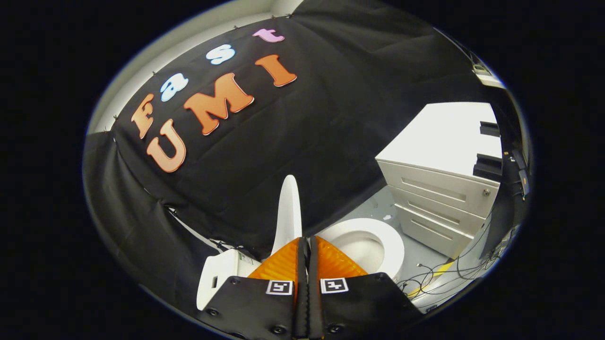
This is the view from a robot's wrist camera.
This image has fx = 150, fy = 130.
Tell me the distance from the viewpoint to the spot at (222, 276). 35.6 centimeters
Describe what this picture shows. A fisheye view shows a gripper with orange fingers in front of a white toilet with its lid up, beside a white drawer cabinet and a black cloth backdrop bearing the letters "Fast UMI".
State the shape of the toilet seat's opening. Roughly oval.
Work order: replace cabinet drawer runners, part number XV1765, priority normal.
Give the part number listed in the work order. XV1765
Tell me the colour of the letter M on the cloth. The letter M is orange.
